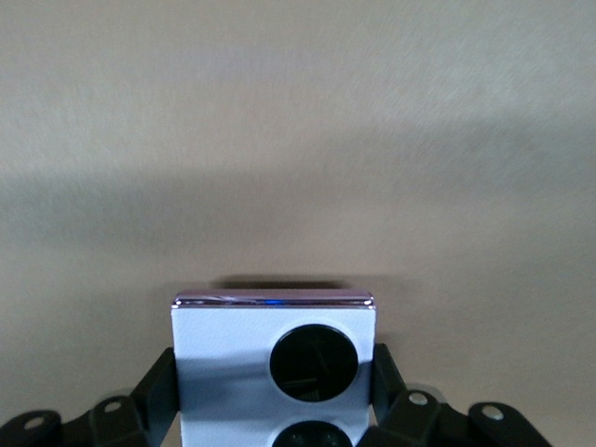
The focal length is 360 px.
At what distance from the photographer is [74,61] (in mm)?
136

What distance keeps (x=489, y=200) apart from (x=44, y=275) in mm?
189

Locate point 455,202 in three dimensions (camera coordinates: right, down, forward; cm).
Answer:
(6.4, -0.9, 14.8)

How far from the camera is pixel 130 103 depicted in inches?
5.47

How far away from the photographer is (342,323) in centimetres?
12.6

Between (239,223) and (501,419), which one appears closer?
(501,419)

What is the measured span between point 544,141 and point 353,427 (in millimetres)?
135

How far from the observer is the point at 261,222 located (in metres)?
0.149

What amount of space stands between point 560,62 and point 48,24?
194 millimetres

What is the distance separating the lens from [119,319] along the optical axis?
15.6cm

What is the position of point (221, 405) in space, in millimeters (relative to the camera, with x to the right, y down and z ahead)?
(-29, 67, 132)

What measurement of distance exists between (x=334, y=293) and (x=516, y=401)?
11.1 centimetres

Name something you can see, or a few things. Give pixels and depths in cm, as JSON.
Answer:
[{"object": "pale lavender-white phone", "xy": [274, 358], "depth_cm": 12.6}]

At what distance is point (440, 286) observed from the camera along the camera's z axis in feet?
0.508

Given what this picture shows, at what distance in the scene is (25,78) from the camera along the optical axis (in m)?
0.136

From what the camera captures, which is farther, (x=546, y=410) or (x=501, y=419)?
(x=546, y=410)

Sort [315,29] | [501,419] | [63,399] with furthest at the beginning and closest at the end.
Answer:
[63,399]
[315,29]
[501,419]

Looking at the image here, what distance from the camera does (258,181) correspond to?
5.73 inches
